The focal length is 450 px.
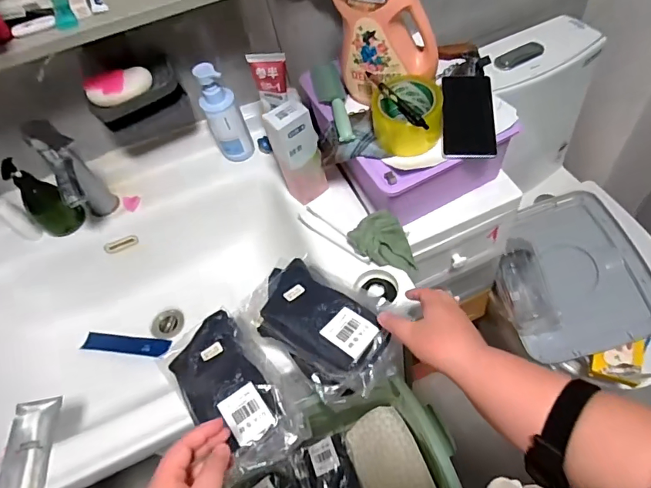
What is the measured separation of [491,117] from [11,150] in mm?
775

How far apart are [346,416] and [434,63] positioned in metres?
0.64

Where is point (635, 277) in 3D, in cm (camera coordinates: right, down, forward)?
(61.6, 6.7, 83.2)

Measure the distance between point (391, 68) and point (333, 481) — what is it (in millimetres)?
685

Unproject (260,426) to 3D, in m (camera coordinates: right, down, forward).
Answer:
(-0.073, 0.209, 0.523)

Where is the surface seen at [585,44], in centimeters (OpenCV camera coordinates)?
(54.3, -41.8, 88.6)

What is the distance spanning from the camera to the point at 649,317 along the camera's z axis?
2.624 ft

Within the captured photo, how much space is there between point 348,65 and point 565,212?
2.203 feet

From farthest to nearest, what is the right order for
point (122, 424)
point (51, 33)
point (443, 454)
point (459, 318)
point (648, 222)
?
point (648, 222)
point (122, 424)
point (443, 454)
point (51, 33)
point (459, 318)

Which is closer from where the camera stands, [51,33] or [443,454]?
[51,33]

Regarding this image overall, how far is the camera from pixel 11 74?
2.508 ft

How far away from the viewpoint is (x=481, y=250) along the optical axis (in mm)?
798

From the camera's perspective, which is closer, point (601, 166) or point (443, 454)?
point (443, 454)

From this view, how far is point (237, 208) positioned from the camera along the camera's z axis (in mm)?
891

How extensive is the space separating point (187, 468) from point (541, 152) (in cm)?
115.5

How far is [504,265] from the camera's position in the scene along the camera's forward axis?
93.5cm

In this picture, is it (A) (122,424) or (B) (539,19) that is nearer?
(A) (122,424)

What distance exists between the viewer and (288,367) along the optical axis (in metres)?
0.59

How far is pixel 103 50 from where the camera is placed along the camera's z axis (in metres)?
0.71

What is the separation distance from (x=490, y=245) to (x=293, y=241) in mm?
363

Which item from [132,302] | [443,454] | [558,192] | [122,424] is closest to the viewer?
[443,454]

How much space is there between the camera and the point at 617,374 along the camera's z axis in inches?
31.14

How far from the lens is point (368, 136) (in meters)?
0.66
